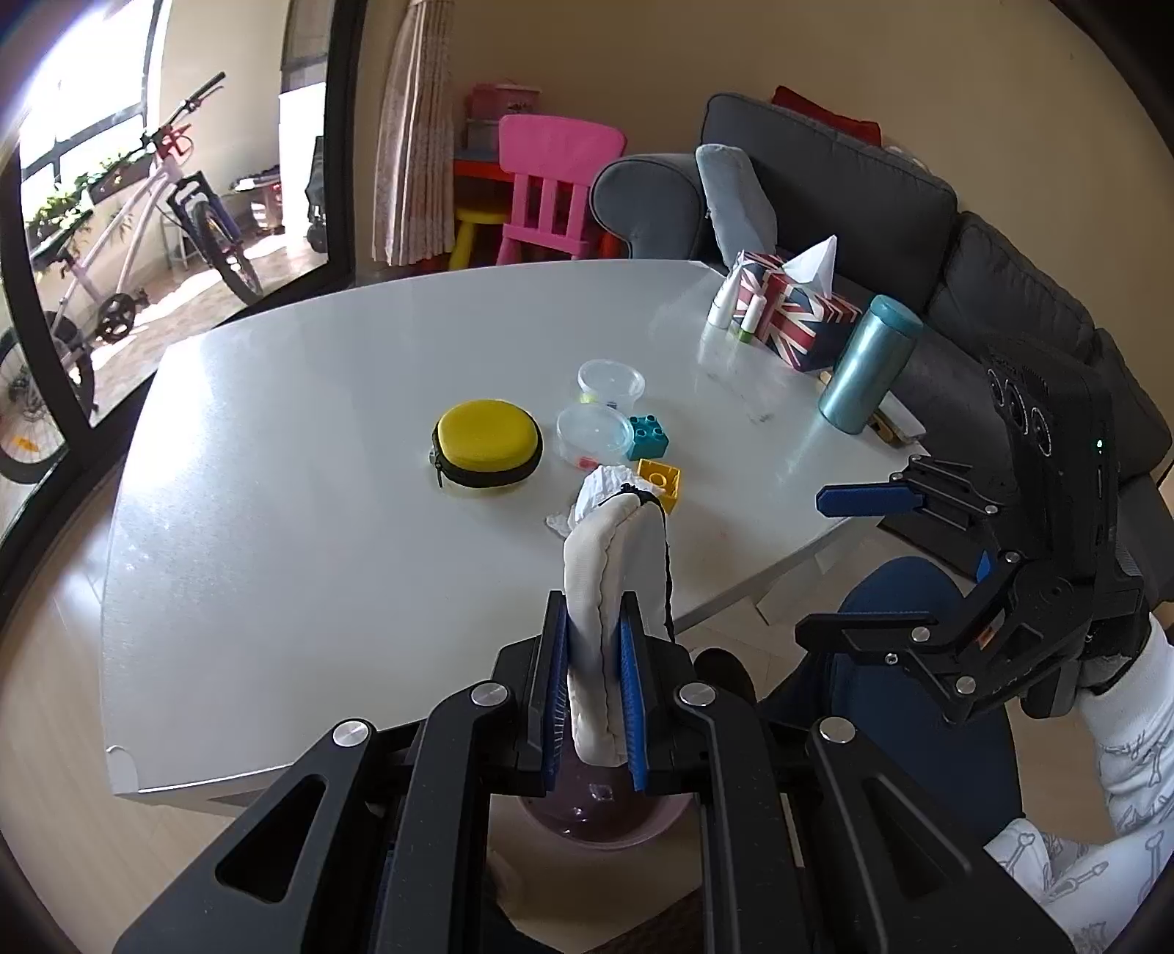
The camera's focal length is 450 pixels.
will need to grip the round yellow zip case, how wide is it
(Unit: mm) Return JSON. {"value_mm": 77}
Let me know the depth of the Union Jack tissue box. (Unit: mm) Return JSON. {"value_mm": 494}
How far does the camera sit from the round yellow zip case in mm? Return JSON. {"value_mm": 299}
